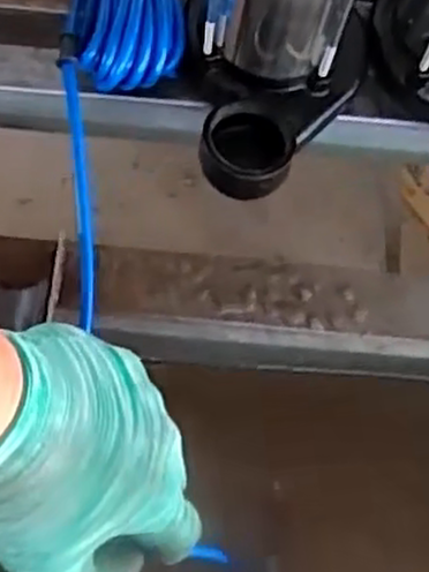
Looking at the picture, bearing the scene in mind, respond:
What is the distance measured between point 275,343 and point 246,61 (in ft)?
0.578

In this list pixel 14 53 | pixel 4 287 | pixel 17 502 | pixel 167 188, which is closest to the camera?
pixel 17 502

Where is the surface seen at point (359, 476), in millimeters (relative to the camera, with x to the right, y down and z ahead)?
(111, 144, 696)

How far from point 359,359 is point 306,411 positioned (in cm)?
16.2

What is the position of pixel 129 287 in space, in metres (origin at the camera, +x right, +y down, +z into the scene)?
(-0.051, 0.000, 0.511)

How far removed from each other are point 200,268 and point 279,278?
48 mm

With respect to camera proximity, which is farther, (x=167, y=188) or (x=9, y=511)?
(x=167, y=188)

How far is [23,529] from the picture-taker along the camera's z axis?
1.283ft

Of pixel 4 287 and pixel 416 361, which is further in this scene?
pixel 416 361

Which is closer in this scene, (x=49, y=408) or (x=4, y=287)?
(x=49, y=408)

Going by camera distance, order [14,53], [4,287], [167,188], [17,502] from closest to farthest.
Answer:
[17,502] < [4,287] < [14,53] < [167,188]

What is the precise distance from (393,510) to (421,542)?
0.028 meters

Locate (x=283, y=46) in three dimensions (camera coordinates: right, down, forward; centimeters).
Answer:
(4.3, -14.9, 51.7)

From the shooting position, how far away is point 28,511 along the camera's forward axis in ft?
1.281

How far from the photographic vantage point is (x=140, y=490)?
40.4 cm

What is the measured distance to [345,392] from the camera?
71.6cm

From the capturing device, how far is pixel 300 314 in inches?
20.33

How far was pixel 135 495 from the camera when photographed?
15.86 inches

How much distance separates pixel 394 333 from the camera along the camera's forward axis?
0.520 metres

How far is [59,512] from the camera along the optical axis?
392mm

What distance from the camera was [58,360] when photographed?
16.56 inches

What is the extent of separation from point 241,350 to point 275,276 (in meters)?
0.058

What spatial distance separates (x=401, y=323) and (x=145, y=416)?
0.179 m
